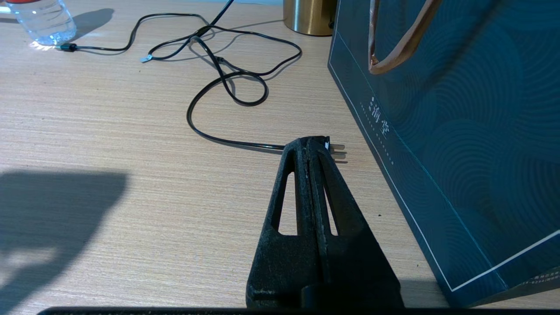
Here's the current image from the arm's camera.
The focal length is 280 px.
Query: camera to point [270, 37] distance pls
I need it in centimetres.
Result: 43.3
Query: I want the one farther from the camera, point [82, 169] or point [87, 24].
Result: point [87, 24]
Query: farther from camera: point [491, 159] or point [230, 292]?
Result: point [230, 292]
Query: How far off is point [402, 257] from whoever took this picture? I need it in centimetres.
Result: 22.5
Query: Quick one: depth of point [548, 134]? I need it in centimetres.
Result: 11.9
